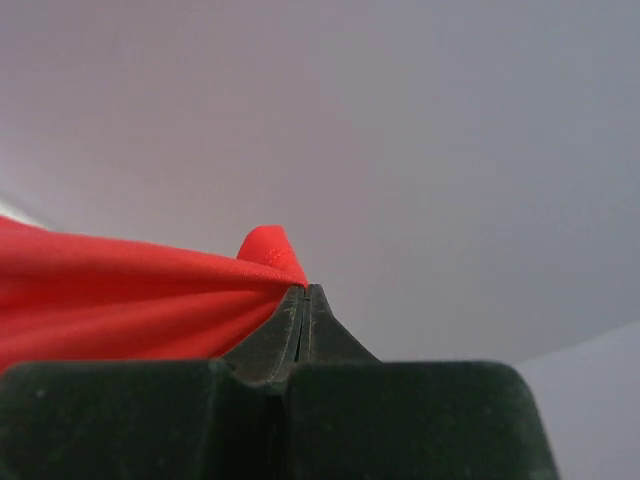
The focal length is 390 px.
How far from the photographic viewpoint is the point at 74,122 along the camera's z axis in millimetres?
391

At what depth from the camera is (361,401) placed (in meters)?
0.032

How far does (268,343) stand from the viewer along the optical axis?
3.56 inches

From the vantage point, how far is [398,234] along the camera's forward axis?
388mm

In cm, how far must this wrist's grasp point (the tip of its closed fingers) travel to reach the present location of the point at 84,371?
11.7

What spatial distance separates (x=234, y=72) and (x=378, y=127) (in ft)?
0.405

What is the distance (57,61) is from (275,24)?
213mm

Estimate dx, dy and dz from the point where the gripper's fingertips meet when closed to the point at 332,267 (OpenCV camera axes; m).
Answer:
(0.017, 0.009, 0.297)

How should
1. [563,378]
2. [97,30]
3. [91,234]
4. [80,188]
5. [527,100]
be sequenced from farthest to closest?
[91,234]
[80,188]
[563,378]
[97,30]
[527,100]

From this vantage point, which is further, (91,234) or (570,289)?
(91,234)

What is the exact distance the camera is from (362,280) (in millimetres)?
448

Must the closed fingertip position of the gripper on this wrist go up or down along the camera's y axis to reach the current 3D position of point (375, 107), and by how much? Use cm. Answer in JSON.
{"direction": "up", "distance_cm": 12.5}

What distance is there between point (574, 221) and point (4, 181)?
642mm

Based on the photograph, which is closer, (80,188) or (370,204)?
(370,204)

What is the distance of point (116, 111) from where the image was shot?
36.8 centimetres

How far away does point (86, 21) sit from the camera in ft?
1.026

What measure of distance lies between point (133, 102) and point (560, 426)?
519 millimetres

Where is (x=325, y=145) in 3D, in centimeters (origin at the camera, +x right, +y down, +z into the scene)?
(0.2, -8.3, 33.9)

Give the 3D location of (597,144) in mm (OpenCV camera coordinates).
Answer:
(204, -72, 288)

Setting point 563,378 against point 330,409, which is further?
point 563,378

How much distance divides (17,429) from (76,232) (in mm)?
587

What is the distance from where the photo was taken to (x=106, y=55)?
1.080ft

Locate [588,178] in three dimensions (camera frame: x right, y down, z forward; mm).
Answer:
(211, -51, 308)

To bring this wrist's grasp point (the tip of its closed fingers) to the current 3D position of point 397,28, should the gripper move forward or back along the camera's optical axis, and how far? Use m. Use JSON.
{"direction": "forward", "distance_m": 0.117}

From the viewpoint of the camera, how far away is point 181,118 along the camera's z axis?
0.356 meters

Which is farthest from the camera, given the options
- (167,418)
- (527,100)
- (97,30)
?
(97,30)

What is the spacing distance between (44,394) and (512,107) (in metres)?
0.321
